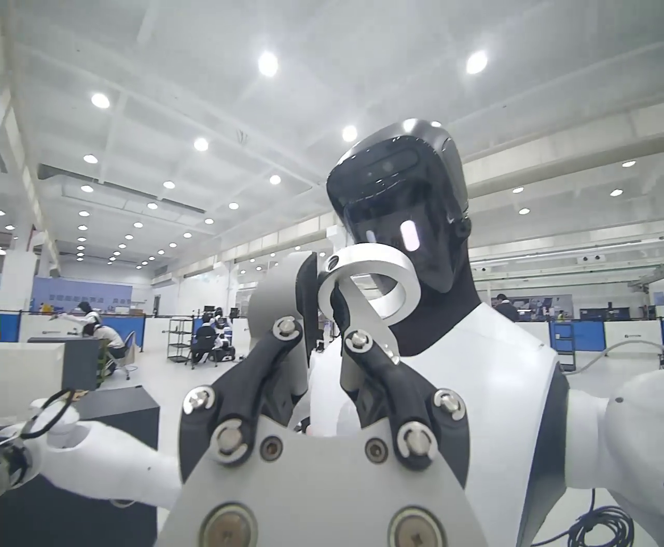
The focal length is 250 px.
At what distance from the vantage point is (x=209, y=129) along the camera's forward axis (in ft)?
11.255

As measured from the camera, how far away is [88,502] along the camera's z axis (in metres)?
0.740

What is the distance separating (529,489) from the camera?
184 mm

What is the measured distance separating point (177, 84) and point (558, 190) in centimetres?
579.0

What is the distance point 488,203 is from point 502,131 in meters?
1.339

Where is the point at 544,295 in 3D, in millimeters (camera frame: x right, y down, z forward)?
(4786, 400, 5117)

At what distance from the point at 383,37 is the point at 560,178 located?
3.646 meters

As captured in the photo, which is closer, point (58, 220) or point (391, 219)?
point (391, 219)

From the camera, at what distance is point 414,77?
8.898ft

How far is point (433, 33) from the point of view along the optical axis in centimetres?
226.7

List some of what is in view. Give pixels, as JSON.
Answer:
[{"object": "metal ring", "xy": [375, 256]}]

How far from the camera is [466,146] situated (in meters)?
3.618

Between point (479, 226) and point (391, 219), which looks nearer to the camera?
point (391, 219)

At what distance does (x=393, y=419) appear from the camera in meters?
0.066

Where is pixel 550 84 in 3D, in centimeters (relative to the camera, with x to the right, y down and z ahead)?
(265.7, -226.0, 260.1)

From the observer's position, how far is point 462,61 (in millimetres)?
2497

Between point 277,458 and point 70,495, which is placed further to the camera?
point 70,495

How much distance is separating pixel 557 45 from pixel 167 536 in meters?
4.074
